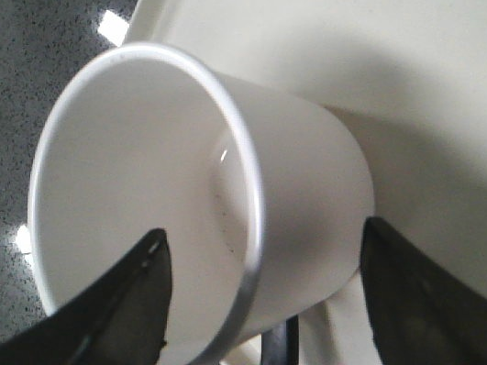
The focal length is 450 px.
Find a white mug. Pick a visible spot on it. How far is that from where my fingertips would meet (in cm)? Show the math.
Where the fingertips would meet: pixel (272, 258), depth ≈ 11.7 cm
White mug: pixel (255, 182), depth ≈ 10.3 cm
Forward = object depth - fingertip depth = 10.3 - 11.7 = -1.4 cm
Right of the fingertips ≈ -0.4 cm
Down from the fingertips ≈ -2.1 cm
Total distance = √(forward² + right² + down²) = √((-1.4)² + (-0.4)² + (-2.1)²) = 2.6 cm
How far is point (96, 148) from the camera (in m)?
0.16
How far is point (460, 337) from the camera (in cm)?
6.5
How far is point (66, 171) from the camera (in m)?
0.16
